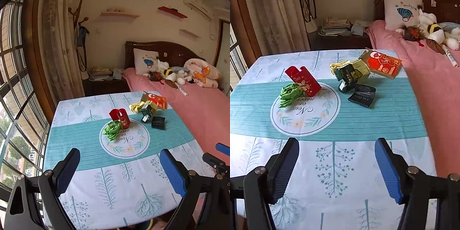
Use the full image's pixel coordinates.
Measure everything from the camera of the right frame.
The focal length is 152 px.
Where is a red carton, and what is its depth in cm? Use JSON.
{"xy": [304, 82], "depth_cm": 42.4}
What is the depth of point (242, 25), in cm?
76.0
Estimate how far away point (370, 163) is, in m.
0.30
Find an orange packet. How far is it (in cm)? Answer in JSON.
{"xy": [382, 62], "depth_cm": 52.8}
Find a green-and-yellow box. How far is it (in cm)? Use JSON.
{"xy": [351, 74], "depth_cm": 42.6}
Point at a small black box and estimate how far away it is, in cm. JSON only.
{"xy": [363, 98], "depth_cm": 42.3}
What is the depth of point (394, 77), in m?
0.49
